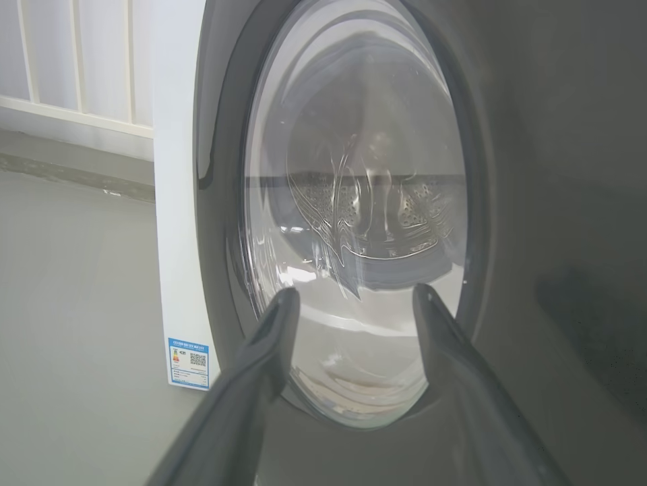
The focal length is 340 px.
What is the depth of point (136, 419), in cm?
52.6
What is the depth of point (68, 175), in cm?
114.0
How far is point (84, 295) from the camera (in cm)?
72.7
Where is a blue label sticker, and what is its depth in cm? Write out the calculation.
Position in the image: (189, 362)
Edge pixels: (167, 365), (208, 363)
Apparent size = √((208 - 167)² + (365 - 363)²) = 41 px
Physical size ≈ 7.1 cm
Depth = focal length × physical size / apparent size = 340 × 7.1 / 41 = 58.9 cm
